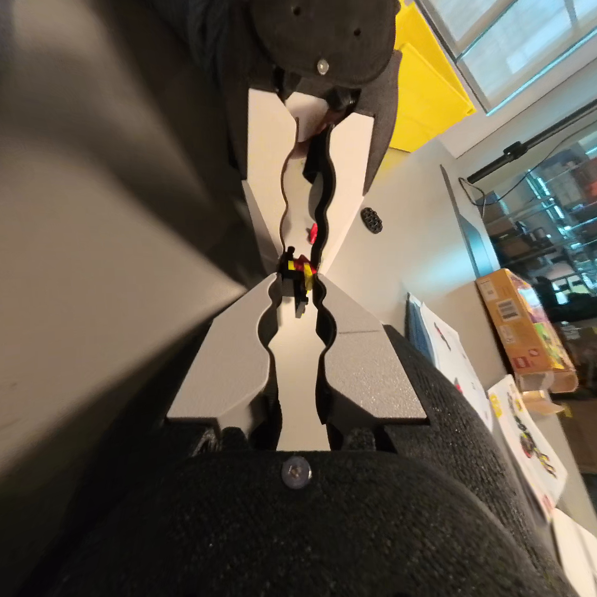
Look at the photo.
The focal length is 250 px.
Q1. depth from camera for the lego box near (523, 326)
(in mm) Reply in plain English.
A1. Estimated at 367 mm.

Q2. depth from camera for the yellow bin near (426, 90)
(in mm) Reply in plain English.
A2. Estimated at 294 mm.

Q3. depth from camera for the spot at pixel (278, 145)
(in mm) Reply in plain English.
A3. Estimated at 130 mm.

